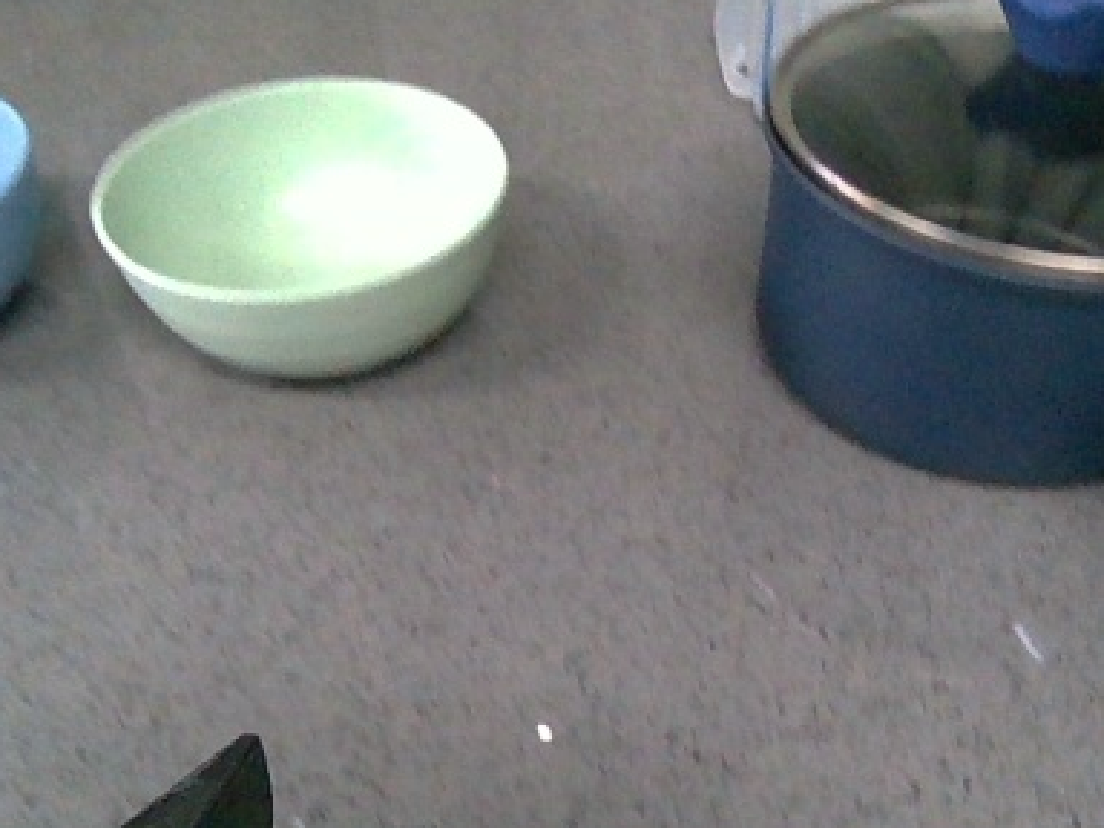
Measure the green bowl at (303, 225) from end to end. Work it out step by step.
Real size ≈ 12.5 cm
Opposite edges: (96, 228), (495, 228)
Size in pixels = 495 − 96 = 399 px
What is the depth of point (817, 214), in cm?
32.8
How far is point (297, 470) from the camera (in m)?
0.361
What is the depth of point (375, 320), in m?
0.350
